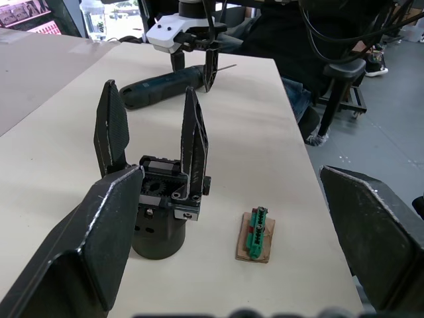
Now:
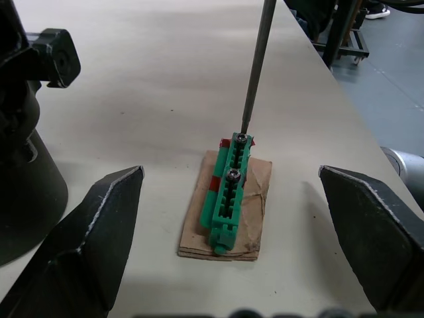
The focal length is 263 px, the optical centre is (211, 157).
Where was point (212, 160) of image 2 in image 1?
[248, 217]
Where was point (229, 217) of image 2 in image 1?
[258, 244]
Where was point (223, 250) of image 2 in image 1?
[255, 257]
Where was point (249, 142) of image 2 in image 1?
[265, 211]
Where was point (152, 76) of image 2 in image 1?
[211, 164]
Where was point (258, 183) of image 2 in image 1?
[268, 230]
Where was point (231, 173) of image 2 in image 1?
[258, 226]
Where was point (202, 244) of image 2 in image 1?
[246, 255]
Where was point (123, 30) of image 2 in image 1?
hidden
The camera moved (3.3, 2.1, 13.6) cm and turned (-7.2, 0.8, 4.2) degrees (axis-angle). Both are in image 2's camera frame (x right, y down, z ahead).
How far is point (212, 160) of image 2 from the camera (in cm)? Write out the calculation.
Same point in image 1: (248, 217)
Lens distortion: small
Corrected for the turn = (248, 217) rotated by (7.2, -0.8, -4.2) degrees = (247, 180)
Disparity in x = 247 - 212 = 35 px
Pixels from centre = 247 - 211 = 36 px
Depth = (focal length * move right - pixels from centre * move ahead) / disparity = (263 * 3.3 - 36 * 13.6) / 35 = (867.9 - 489.6) / 35 = 378.3 / 35 = 10.8 cm
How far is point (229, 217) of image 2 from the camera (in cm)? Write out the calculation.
Same point in image 1: (258, 244)
Lens distortion: small
Corrected for the turn = (258, 244) rotated by (7.2, -0.8, -4.2) degrees = (258, 205)
Disparity in x = 258 - 229 = 29 px
Pixels from centre = 258 - 211 = 47 px
Depth = (focal length * move right - pixels from centre * move ahead) / disparity = (263 * 3.3 - 47 * 13.6) / 29 = (867.9 - 639.2) / 29 = 228.7 / 29 = 7.9 cm
